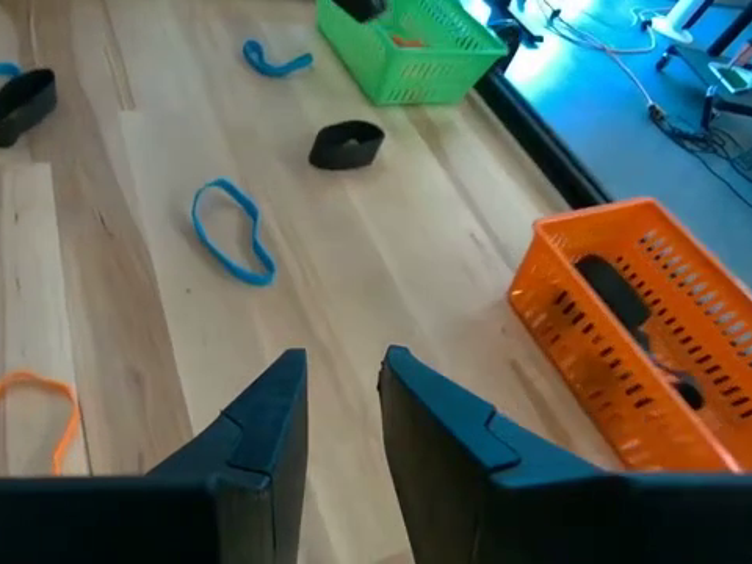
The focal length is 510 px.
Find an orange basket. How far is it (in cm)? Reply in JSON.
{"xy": [723, 339], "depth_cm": 29.5}
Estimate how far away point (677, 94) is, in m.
2.645
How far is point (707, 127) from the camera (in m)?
2.484
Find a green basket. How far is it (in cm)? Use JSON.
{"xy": [406, 75], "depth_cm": 38.9}
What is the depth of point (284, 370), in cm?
9.0
